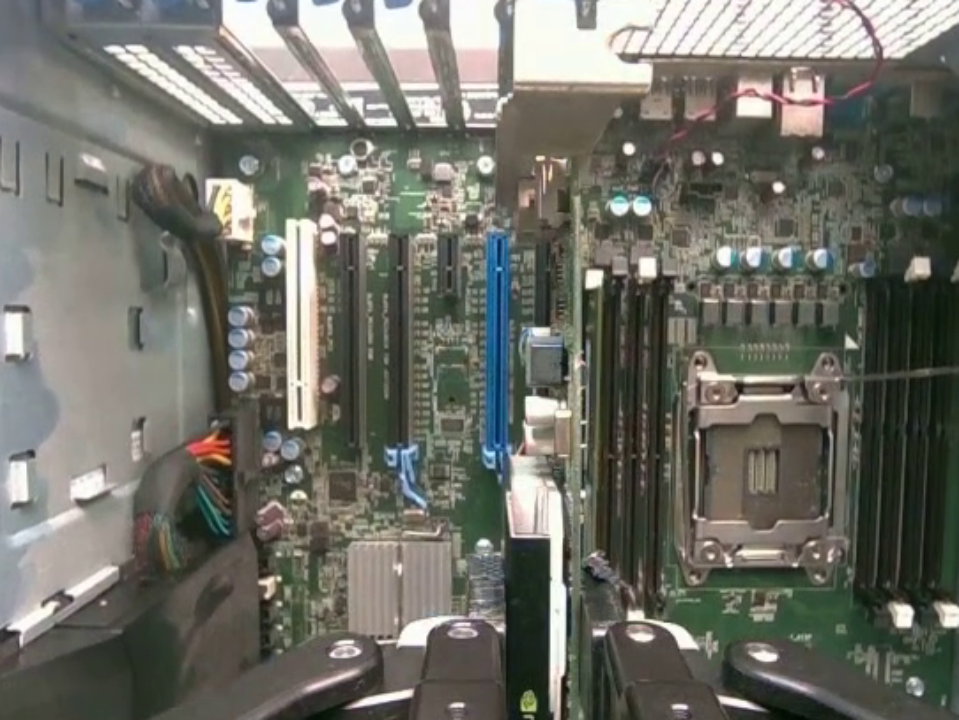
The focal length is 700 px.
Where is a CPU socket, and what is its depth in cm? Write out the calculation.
Position in the image: (761, 437)
Endpoints: (761, 375), (761, 566)
Span in the image = 566 - 375 = 191 px
Real span ≈ 8.4 cm
Depth = focal length * real span / span in the image = 700 * 8.4 / 191 = 30.8 cm
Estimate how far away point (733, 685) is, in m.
0.09
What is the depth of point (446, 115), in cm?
27.3
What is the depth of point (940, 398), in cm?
29.8
